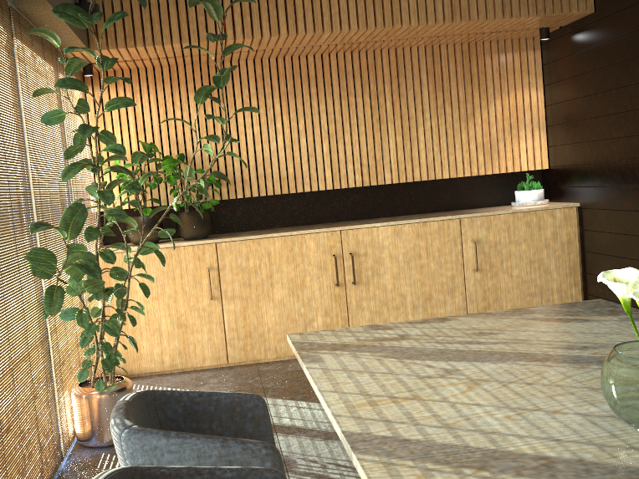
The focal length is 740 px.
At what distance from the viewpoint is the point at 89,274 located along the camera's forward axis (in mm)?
4291

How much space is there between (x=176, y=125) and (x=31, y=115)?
2.93 metres

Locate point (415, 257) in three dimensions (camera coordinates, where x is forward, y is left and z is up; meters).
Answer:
(7.50, -0.96, -0.18)

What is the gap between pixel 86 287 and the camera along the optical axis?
4877 millimetres

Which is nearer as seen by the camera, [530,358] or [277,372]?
[530,358]

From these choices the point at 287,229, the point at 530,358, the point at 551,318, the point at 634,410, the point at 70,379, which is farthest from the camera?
the point at 287,229

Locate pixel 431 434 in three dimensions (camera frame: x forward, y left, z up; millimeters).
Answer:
(2352, -351, -611)

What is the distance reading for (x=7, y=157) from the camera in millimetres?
4298

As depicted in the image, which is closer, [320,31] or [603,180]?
[320,31]

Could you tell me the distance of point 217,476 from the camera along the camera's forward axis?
7.72 ft

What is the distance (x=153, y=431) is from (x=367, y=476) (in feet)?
3.09

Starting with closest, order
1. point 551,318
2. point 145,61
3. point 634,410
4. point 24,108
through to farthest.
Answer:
point 634,410 → point 551,318 → point 24,108 → point 145,61

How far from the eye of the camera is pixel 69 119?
6406 millimetres

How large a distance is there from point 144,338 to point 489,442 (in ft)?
17.7

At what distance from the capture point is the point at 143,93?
24.8 feet

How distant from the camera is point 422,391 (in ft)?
9.22

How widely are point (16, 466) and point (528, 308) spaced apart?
9.56 ft

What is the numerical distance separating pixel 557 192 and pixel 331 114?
102 inches

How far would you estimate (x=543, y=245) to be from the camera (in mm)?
7688

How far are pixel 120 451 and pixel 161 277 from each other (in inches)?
180

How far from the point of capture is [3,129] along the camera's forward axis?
424 cm

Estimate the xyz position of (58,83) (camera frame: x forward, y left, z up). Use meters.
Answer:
(4.36, 1.57, 0.94)

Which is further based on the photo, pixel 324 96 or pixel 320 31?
pixel 324 96
